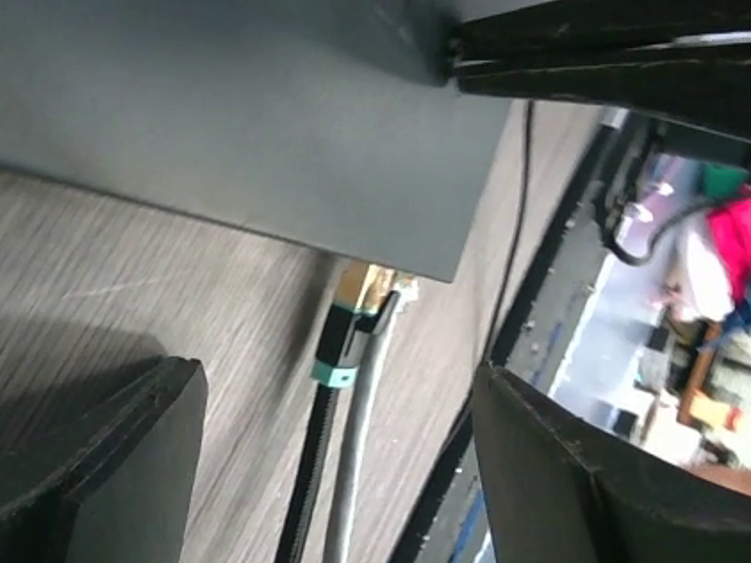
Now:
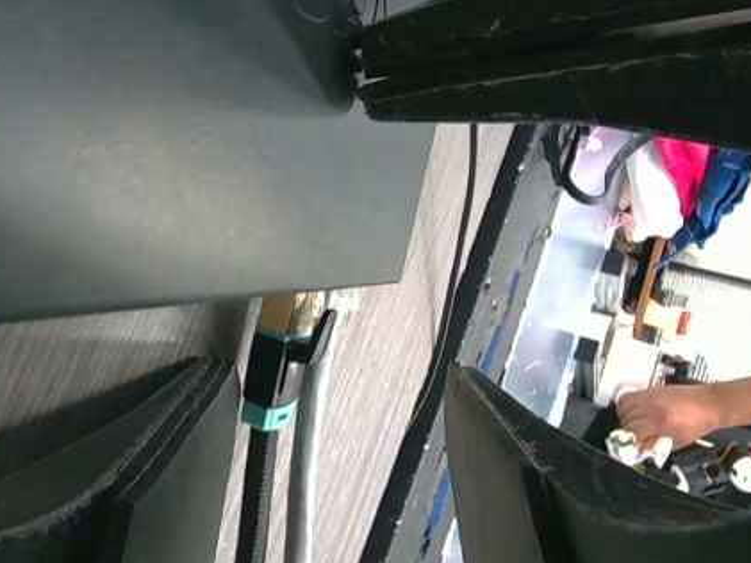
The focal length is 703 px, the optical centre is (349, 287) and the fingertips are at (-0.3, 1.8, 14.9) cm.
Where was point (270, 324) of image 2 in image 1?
[344, 296]
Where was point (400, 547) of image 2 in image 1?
out of view
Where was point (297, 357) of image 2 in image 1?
[362, 327]
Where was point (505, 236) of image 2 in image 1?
[550, 284]
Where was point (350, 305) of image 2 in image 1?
[410, 296]
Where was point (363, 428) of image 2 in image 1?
[404, 429]
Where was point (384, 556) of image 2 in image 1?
out of view
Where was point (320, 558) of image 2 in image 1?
[354, 542]
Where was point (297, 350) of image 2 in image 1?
[363, 321]
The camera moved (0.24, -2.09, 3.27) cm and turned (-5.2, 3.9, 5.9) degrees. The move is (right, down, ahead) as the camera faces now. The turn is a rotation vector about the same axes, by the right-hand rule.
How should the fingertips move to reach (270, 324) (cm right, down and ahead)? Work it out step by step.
In image 1: (344, 296)
Lens distortion: small
Corrected for the turn = (344, 296) rotated by (5.2, -3.9, -5.9) degrees = (294, 235)
Parallax in y = 235 - 324 = -89 px
Pixels from centre = 235 - 287 = -52 px
Depth = (focal length * move down - pixels from centre * move ahead) / parallax = (703 * (-2.09) - (-52) * 3.27) / (-89) = (-1469.27 - (-170.04)) / (-89) = -1299.23 / (-89) = 14.6 cm
Right of the camera = (x - centre x) * depth / focal length = (270 - 349) * 14.6 / 703 = -1.6 cm
Down from the camera = (y - centre y) * depth / focal length = (324 - 287) * 14.6 / 703 = 0.8 cm
Offset = (right, down, depth) - fingertips = (-1.6, 0.8, 14.6) - (-0.3, 1.8, 14.9) = (-1.3, -1.0, -0.3) cm
Would the fingertips close on that exact spot? maybe
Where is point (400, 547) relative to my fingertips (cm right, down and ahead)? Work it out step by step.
In image 1: out of view, so can't triangulate
Depth by eye ~ 33.8 cm
Right of the camera = (x - centre x) * depth / focal length = (400 - 349) * 33.8 / 703 = 2.5 cm
Down from the camera = (y - centre y) * depth / focal length = (547 - 287) * 33.8 / 703 = 12.5 cm
Offset = (right, down, depth) - fingertips = (2.5, 12.5, 33.8) - (-0.3, 1.8, 14.9) = (2.8, 10.7, 18.9) cm
Would the fingertips close on that exact spot? no
